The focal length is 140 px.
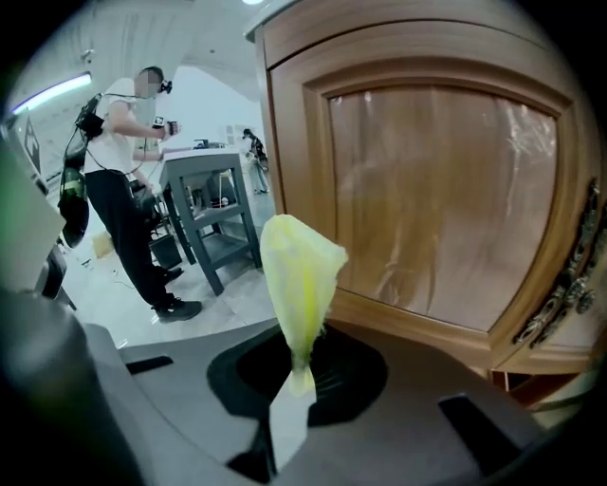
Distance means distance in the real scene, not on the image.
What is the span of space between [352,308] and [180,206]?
0.782 metres

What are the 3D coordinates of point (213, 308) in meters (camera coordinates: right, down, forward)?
(-0.493, 0.350, 0.686)

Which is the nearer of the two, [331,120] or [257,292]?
[331,120]

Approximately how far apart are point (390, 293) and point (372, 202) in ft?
0.273

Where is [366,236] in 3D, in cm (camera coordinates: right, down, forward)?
(5.1, -0.7, 11.0)

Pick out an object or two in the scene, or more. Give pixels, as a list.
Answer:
- ornate metal handle (560,295)
- curved brown wooden cabinet door (446,191)
- thin yellow cloth (301,271)

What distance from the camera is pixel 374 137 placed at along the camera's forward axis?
0.074 meters

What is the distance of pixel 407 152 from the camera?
67 millimetres

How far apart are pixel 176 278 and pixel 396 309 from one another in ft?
4.747

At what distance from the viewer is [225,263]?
31.37 inches

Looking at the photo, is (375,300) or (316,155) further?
(375,300)

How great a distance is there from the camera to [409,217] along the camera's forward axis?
0.277 feet

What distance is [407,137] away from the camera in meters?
0.063

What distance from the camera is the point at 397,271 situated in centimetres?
10.4

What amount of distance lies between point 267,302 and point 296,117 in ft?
2.486

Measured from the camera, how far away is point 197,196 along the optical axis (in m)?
0.855

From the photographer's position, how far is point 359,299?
13.8cm

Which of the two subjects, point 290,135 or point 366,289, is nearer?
point 290,135
